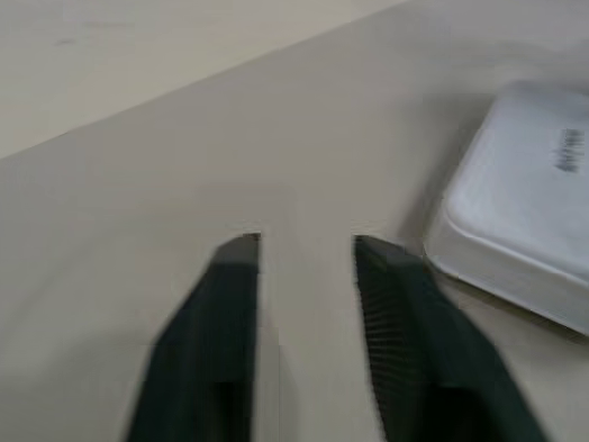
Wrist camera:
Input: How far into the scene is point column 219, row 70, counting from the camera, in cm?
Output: Roughly 32.5 cm
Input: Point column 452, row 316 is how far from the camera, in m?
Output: Roughly 0.068 m
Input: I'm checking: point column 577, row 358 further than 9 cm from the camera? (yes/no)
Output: Yes
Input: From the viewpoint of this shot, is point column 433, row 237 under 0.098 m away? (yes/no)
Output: No
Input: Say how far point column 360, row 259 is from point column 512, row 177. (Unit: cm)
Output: Roughly 10.9 cm
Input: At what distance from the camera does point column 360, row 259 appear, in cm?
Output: Roughly 9.5 cm
